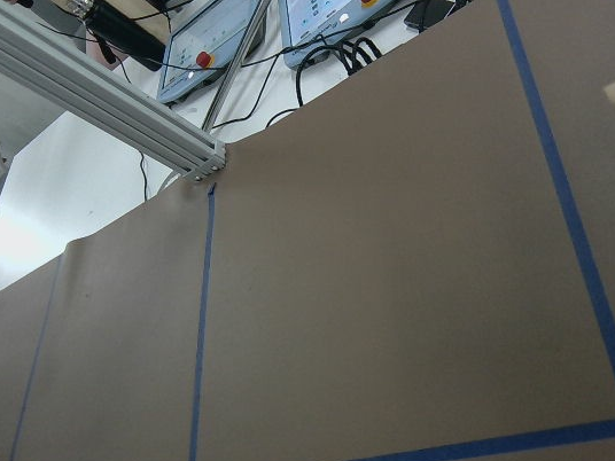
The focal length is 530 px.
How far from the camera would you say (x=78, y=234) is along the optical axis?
1.18 meters

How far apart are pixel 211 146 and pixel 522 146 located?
390 millimetres

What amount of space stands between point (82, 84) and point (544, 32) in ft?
1.49

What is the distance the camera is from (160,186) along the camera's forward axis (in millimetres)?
1020

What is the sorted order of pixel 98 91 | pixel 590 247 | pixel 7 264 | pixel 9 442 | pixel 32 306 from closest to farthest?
pixel 590 247 < pixel 98 91 < pixel 9 442 < pixel 32 306 < pixel 7 264

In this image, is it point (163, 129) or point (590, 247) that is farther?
point (163, 129)

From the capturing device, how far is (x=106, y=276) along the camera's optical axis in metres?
0.79

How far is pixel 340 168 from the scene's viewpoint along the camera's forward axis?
546 millimetres

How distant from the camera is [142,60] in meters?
1.24

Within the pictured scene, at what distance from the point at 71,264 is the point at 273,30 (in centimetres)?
53.3

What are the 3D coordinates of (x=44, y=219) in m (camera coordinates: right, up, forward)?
(-0.662, 0.028, 1.358)

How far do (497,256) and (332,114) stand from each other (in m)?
0.27

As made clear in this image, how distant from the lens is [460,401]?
0.37 metres

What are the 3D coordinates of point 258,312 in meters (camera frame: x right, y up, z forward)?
(-0.049, -0.083, 0.544)

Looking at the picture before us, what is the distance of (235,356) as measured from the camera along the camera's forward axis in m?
0.54

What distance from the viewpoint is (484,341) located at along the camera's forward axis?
0.38 m

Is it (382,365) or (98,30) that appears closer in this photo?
(382,365)

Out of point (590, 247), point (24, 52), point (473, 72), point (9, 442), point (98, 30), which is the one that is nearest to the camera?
point (590, 247)

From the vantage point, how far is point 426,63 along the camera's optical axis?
52.0 cm

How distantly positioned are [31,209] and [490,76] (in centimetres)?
134.6

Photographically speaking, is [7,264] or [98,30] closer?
[98,30]

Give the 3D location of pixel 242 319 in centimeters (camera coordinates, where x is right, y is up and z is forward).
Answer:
(-6.7, -9.2, 55.7)

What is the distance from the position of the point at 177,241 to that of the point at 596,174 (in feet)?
1.65
